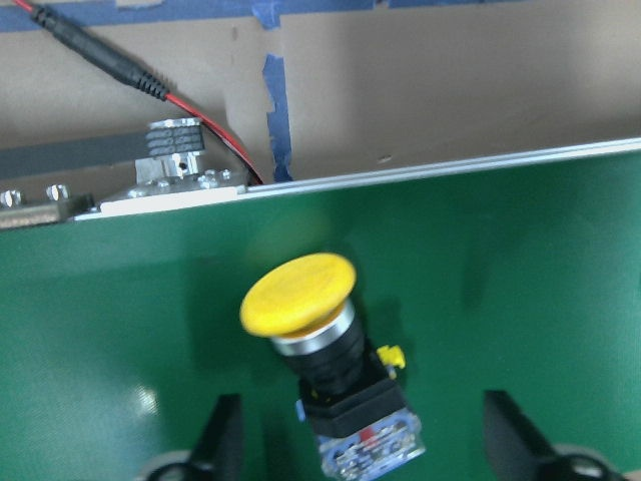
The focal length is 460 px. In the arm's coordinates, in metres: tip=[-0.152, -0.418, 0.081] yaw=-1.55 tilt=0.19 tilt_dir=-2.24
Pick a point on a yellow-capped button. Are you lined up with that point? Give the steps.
Yellow-capped button: at (294, 298)
Spot straight below the gripper: (359, 409)
Error right in the image ≈ -0.020 m
Error up in the image ≈ 0.042 m
Image right, in the arm's axes = (cos(yaw), sin(yaw)) = (cos(-1.55), sin(-1.55)) = (0.021, -1.000)
Image up, in the arm's axes = (-sin(yaw), cos(yaw)) = (1.000, 0.021)
Move = error right · image right + error up · image up = -0.020 · (0.021, -1.000) + 0.042 · (1.000, 0.021) = (0.042, 0.021) m
Target = tip + move = (-0.152, -0.418) + (0.042, 0.021) = (-0.110, -0.397) m
Length of the move = √(0.042² + 0.021²) = 0.047 m
Lined up (within 0.02 m)? 0.047 ≥ 0.02, so no
